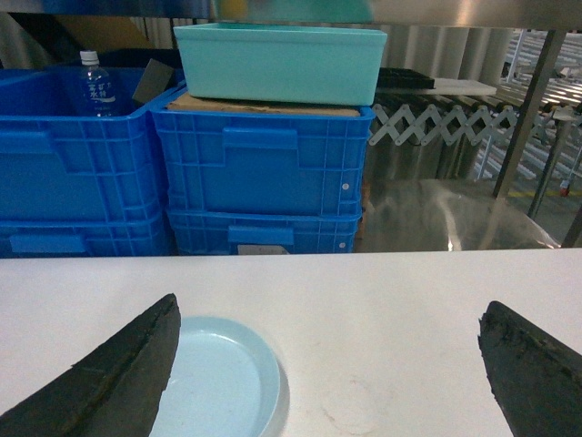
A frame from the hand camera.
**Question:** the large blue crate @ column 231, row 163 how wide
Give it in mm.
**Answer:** That'd be about 153 mm.

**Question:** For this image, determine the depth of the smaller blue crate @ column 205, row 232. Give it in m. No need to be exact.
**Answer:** 0.59 m, roughly.

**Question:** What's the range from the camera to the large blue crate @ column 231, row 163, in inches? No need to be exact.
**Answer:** Looks like 21 in.

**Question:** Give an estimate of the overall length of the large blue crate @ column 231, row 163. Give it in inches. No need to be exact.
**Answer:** Probably 11 in.

